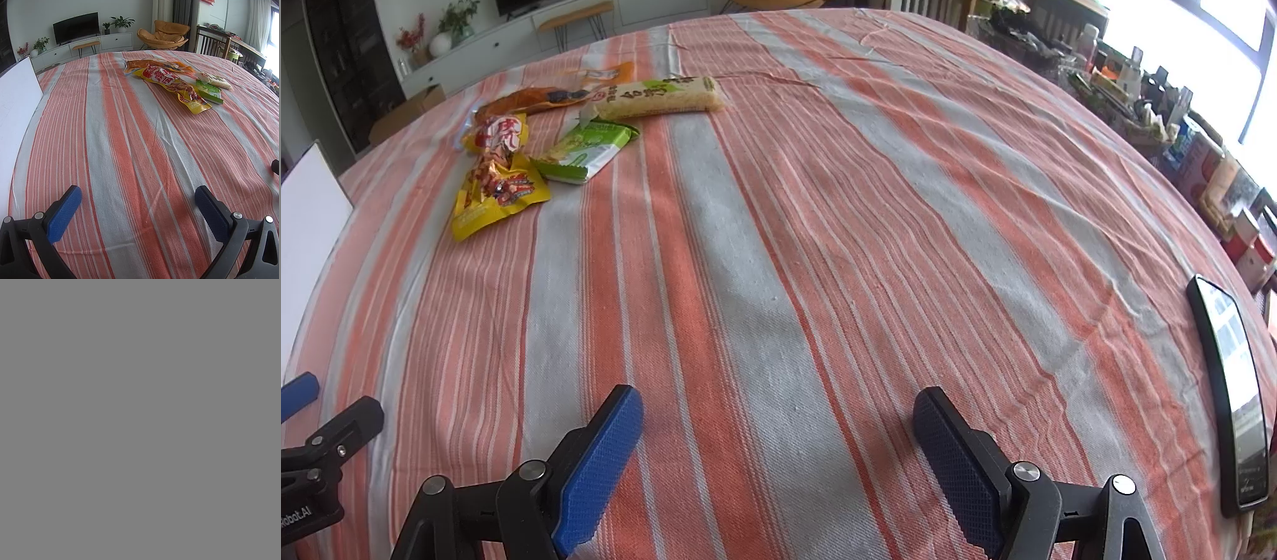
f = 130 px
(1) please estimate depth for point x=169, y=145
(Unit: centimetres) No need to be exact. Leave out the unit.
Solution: 14
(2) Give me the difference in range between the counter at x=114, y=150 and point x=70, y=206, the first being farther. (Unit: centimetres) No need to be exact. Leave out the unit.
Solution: 6
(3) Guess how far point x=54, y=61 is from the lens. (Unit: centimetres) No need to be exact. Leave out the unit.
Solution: 187
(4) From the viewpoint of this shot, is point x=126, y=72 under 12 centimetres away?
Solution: no
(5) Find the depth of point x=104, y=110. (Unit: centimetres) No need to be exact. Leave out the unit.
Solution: 18
